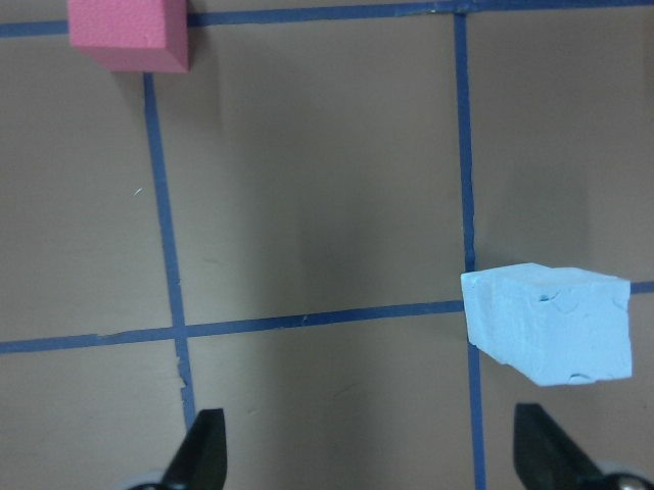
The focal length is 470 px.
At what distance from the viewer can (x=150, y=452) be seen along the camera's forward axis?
1.269ft

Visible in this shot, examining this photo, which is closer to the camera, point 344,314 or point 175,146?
point 175,146

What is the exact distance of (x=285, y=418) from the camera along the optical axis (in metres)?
0.392

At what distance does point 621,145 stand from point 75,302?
0.456 meters

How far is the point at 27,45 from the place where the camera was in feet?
1.137

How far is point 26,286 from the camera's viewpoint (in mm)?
365

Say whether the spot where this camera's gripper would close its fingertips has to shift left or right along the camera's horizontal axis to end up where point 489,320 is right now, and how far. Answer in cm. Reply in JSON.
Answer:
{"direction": "right", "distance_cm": 10.5}

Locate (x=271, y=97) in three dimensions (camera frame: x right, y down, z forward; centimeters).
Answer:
(-4.5, -11.5, 36.3)

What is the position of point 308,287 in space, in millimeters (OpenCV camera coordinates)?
(-17, 33, 381)

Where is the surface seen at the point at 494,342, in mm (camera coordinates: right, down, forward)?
(119, 69, 343)

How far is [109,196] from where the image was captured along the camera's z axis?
363mm

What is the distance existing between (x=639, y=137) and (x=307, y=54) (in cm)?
27.8

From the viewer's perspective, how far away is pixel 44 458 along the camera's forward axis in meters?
0.381

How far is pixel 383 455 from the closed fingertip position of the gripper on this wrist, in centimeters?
27.2

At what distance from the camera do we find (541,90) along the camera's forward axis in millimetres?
377

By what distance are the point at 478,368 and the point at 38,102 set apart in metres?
0.405

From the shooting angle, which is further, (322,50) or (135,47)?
(322,50)

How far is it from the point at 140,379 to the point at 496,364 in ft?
0.961

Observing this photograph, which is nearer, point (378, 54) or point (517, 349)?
point (517, 349)

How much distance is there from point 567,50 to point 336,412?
1.139 ft

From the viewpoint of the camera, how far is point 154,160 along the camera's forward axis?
1.189 ft

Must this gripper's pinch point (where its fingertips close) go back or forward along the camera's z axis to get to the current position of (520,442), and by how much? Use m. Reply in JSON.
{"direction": "back", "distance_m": 0.020}

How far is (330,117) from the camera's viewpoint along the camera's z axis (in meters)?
0.368

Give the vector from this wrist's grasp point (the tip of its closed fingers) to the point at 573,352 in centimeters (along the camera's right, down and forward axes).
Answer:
(13.1, 0.5, 11.8)

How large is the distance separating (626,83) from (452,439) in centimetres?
32.8
